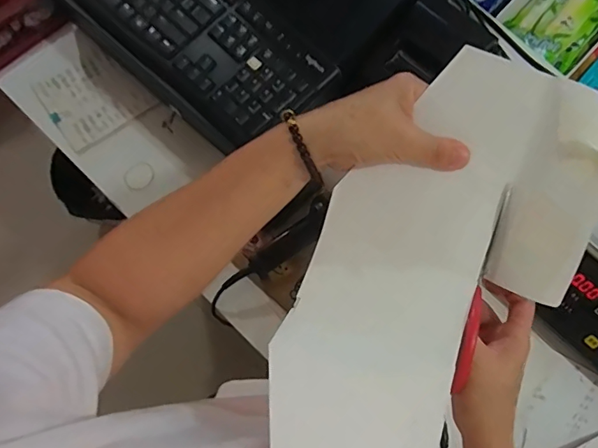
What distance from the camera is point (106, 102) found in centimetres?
77.3

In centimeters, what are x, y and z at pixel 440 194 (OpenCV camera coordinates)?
(11.3, -2.3, 35.2)

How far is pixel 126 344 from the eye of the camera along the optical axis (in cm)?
36.0

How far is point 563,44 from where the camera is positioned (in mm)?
730

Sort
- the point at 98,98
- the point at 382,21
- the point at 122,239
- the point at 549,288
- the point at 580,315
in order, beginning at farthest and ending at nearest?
the point at 98,98
the point at 382,21
the point at 580,315
the point at 122,239
the point at 549,288

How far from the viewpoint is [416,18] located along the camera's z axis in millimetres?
604

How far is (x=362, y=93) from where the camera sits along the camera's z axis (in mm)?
342

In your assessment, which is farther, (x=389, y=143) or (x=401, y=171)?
(x=401, y=171)

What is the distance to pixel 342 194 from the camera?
363 mm

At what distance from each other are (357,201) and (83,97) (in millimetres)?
563

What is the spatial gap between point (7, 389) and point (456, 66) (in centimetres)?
33.3

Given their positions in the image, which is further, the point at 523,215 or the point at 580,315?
the point at 580,315

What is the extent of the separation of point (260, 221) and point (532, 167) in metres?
0.208

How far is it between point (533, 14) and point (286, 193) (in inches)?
26.52

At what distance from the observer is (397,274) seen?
0.348 metres

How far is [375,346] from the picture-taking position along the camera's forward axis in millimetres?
321

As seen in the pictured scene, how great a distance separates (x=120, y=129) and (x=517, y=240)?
23.67 inches

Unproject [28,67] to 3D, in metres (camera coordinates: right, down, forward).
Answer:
(-0.382, -0.224, 0.798)

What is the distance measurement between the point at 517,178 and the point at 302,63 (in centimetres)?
32.8

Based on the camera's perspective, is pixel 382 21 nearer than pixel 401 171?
No

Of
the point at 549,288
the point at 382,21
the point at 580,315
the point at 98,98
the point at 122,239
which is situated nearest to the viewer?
the point at 549,288

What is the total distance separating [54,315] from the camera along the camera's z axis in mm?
318

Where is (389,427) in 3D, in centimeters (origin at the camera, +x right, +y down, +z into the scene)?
(5.9, 12.9, 27.7)
